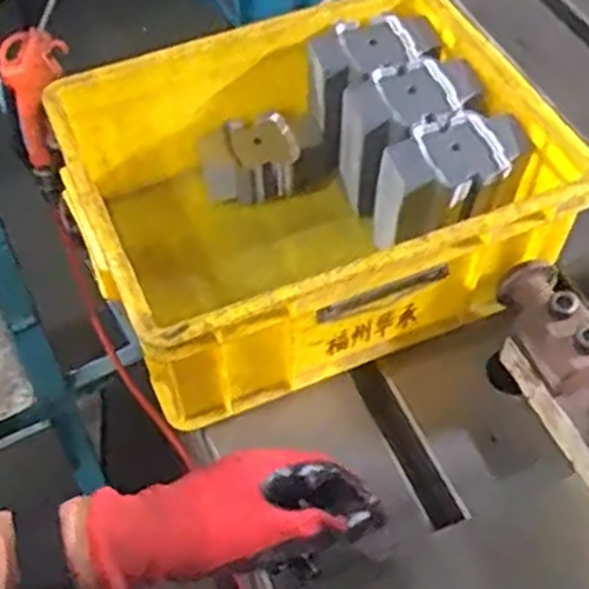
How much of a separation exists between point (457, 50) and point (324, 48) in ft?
0.371

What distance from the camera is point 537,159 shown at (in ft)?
2.094

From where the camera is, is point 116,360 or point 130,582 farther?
point 116,360

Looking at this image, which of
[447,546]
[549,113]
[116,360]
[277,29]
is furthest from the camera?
[116,360]

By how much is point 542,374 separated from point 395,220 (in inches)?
6.07

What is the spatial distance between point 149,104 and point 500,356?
36.0 centimetres

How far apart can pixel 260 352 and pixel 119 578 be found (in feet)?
0.615

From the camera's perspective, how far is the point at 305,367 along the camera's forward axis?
62.7 cm

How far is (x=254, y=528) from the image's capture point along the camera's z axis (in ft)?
1.473

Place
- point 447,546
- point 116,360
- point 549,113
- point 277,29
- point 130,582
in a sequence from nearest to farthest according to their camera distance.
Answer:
point 130,582 → point 447,546 → point 549,113 → point 277,29 → point 116,360

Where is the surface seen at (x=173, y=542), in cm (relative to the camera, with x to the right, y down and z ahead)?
(-6.4, 13.1, 43.3)

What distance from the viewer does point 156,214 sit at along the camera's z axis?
74.0 centimetres

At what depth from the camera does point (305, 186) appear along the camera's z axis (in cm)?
74.5

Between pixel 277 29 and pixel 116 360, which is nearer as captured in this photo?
pixel 277 29

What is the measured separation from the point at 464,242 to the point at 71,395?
80.3 centimetres

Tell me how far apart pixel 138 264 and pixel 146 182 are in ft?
0.246

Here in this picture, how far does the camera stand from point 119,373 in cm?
121.2

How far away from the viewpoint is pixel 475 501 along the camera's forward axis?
0.566 metres

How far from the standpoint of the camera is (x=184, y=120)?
2.390 feet

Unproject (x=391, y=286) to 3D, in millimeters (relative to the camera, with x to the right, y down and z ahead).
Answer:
(65, -6, 570)

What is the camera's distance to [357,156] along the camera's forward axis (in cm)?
67.0

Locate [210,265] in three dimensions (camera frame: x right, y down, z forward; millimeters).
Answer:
(-72, -25, 709)

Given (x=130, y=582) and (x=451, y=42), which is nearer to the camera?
(x=130, y=582)
